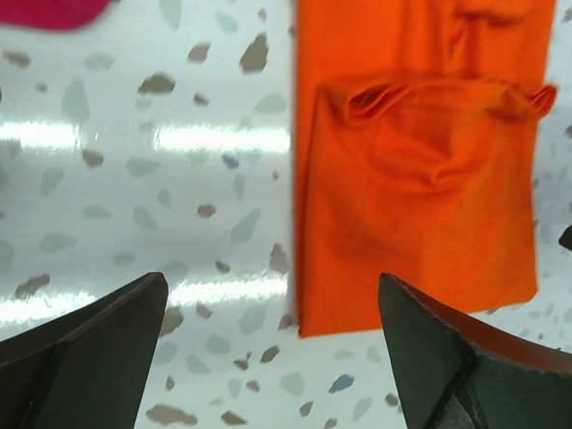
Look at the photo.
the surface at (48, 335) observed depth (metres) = 0.084
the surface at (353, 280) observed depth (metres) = 0.233
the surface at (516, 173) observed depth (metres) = 0.269
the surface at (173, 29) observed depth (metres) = 0.205
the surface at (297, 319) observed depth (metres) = 0.249
